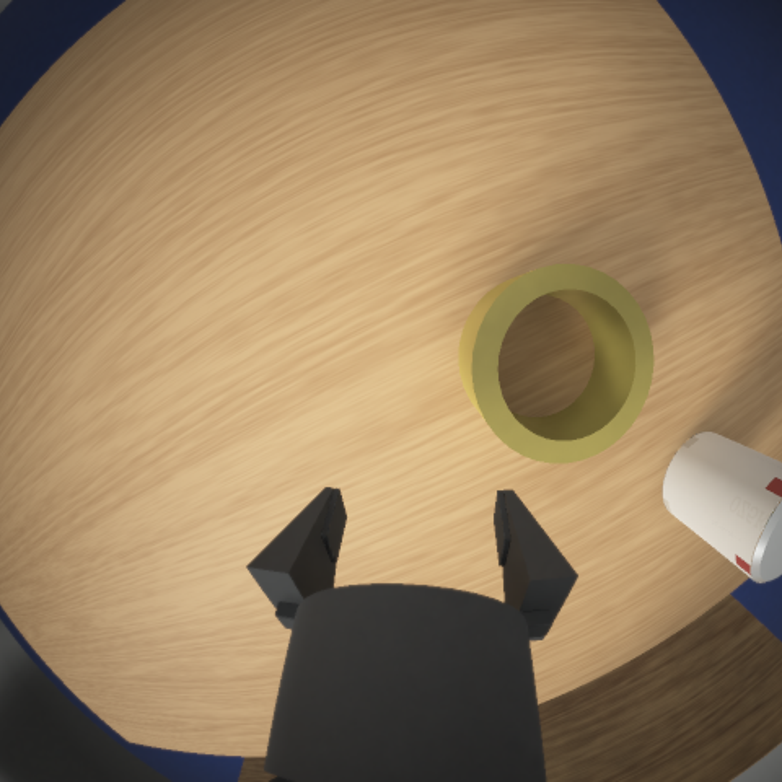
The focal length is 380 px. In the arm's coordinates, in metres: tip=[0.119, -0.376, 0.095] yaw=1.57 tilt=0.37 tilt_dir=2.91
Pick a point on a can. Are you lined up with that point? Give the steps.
Can: at (742, 504)
Going straight down, the gripper lands at: (414, 440)
Gap right in the picture ≈ 0.189 m
Gap up in the picture ≈ -0.025 m
Picture right, in the arm's axes = (cos(yaw), sin(yaw)) = (cos(1.57), sin(1.57)) = (0.001, 1.000)
Picture up, in the arm's axes = (-sin(yaw), cos(yaw)) = (-1.000, 0.001)
Move = gap right × picture right + gap up × picture up = 0.189 × (0.001, 1.000) + (-0.025) × (-1.000, 0.001) = (0.025, 0.189) m
Target = tip + move = (0.119, -0.376) + (0.025, 0.189) = (0.144, -0.187) m
Distance to move = √(0.025² + 0.189²) = 0.191 m
Lined up (within 0.02 m)? 0.191 ≥ 0.02, so no
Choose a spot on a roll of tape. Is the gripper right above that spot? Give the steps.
Roll of tape: at (608, 378)
Going straight down, the gripper lands at: (414, 440)
Gap right in the picture ≈ 0.113 m
Gap up in the picture ≈ 0.040 m
Picture right, in the arm's axes = (cos(yaw), sin(yaw)) = (cos(1.57), sin(1.57)) = (0.001, 1.000)
Picture up, in the arm's axes = (-sin(yaw), cos(yaw)) = (-1.000, 0.001)
Move = gap right × picture right + gap up × picture up = 0.113 × (0.001, 1.000) + 0.040 × (-1.000, 0.001) = (-0.040, 0.113) m
Target = tip + move = (0.119, -0.376) + (-0.040, 0.113) = (0.079, -0.263) m
Distance to move = √((-0.040)² + 0.113²) = 0.120 m
Lined up (within 0.02 m)? 0.120 ≥ 0.02, so no
